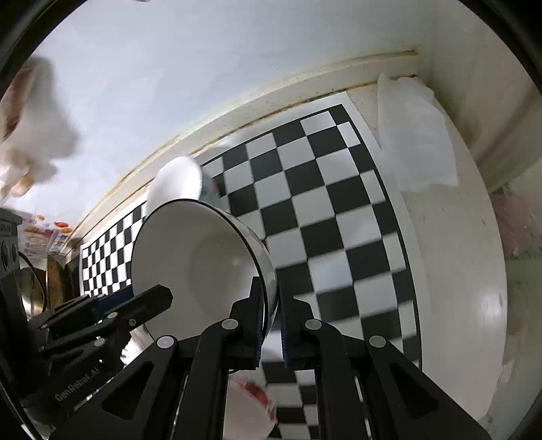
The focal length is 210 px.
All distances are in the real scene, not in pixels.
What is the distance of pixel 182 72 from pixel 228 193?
18.2 cm

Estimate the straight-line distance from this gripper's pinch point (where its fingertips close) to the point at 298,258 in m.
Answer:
0.109

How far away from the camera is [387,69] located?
19.4cm

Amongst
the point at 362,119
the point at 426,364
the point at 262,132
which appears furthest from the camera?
the point at 262,132

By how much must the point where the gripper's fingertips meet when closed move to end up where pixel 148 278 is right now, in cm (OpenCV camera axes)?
(-9.3, -0.1, 0.3)

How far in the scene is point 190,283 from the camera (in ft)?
0.518

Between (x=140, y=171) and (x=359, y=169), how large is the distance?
38.1 centimetres

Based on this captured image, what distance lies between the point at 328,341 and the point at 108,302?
159 millimetres

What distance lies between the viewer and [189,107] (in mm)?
246

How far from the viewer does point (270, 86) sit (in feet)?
0.780

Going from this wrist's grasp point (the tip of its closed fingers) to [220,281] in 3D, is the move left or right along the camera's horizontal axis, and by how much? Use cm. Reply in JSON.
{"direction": "left", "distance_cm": 4.3}

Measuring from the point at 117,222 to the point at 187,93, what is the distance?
376 mm

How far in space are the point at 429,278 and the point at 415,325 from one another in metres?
0.054

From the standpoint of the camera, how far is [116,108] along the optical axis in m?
0.193

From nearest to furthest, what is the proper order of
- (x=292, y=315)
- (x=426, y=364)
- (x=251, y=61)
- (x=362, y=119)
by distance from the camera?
(x=292, y=315), (x=426, y=364), (x=251, y=61), (x=362, y=119)

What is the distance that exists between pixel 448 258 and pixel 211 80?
35.4 cm

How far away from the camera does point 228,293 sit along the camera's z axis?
16.0cm

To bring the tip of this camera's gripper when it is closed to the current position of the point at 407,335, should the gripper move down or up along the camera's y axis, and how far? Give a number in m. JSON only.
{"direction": "down", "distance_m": 0.079}

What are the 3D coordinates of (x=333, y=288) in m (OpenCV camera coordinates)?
(0.067, 0.063, 0.213)

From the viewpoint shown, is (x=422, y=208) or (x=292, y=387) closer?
(x=422, y=208)

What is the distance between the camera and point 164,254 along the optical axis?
139 millimetres

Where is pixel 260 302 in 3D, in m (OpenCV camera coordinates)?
(-0.005, 0.035, 0.096)

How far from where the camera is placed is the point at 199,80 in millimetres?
205

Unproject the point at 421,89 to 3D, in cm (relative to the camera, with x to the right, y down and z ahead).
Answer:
(19.7, -18.5, 17.2)

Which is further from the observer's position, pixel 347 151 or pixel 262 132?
pixel 262 132

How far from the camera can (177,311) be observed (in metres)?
0.146

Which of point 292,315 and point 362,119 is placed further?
point 362,119
